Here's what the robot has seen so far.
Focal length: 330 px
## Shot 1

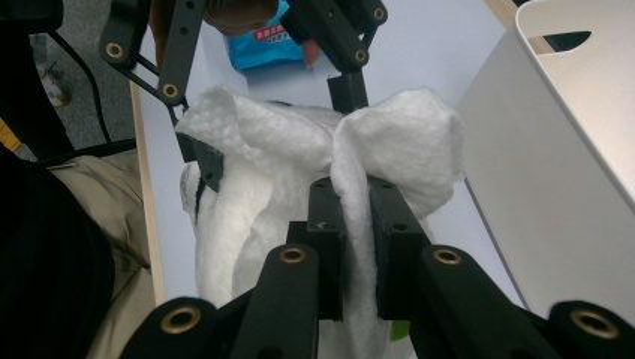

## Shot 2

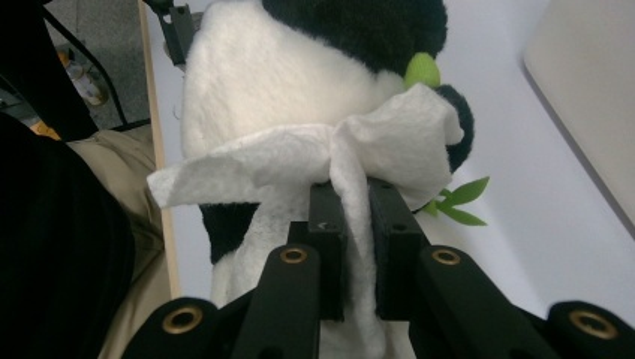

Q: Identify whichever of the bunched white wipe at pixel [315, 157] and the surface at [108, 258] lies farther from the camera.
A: The surface at [108, 258]
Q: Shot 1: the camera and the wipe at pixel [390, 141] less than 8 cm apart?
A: No
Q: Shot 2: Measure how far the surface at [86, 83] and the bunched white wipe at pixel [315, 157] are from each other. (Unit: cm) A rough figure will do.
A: ~131 cm
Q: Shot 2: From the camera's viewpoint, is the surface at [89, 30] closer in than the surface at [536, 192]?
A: No
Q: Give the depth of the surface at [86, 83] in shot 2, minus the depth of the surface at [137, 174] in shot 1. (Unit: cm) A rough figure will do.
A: 65 cm
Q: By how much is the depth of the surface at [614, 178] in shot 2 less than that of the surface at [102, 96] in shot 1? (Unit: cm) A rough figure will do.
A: 97 cm
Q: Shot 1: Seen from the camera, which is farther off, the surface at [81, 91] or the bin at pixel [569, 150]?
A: The surface at [81, 91]
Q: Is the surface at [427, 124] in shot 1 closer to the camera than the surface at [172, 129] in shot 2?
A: Yes
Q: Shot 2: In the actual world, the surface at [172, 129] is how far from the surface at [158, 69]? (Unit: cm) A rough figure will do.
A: ~8 cm
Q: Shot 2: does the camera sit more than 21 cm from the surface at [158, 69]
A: Yes
